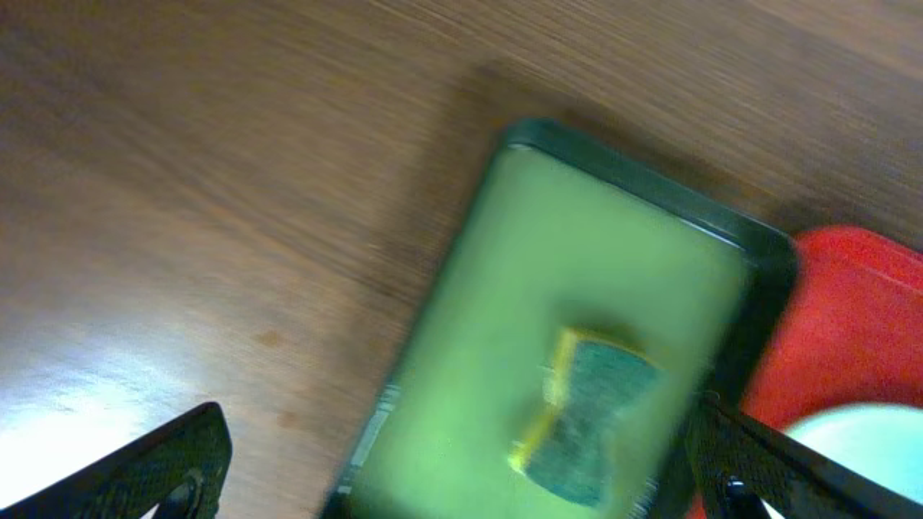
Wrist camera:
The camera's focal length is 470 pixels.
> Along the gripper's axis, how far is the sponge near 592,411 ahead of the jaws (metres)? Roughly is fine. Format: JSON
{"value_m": 0.13}
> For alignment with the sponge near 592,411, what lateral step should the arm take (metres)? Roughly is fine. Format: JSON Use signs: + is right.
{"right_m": 0.07}
